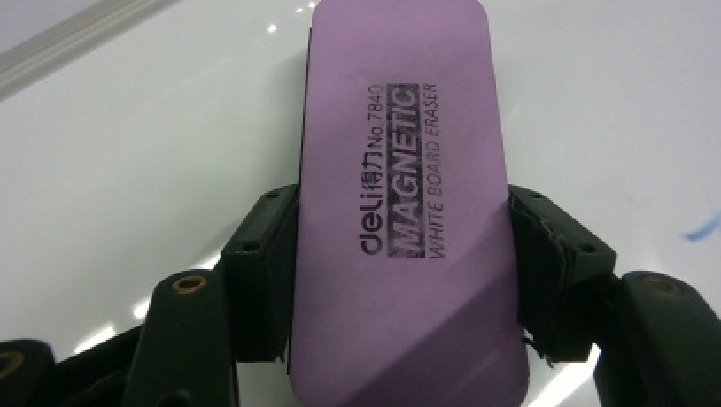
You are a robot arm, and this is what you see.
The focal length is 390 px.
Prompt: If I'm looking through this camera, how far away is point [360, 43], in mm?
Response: 99 mm

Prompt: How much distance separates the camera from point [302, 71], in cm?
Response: 14.0 cm

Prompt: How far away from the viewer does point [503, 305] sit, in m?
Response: 0.080 m

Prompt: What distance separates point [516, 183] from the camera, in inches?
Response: 4.9 in

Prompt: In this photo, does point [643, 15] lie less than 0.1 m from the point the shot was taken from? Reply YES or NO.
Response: NO

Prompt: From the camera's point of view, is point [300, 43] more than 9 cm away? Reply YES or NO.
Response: YES

